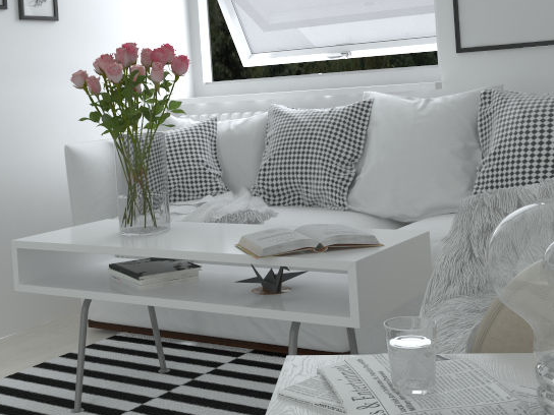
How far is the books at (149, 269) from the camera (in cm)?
278.9
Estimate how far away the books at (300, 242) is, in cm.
239.8
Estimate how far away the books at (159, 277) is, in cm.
278.8
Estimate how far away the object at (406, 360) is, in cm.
117.3
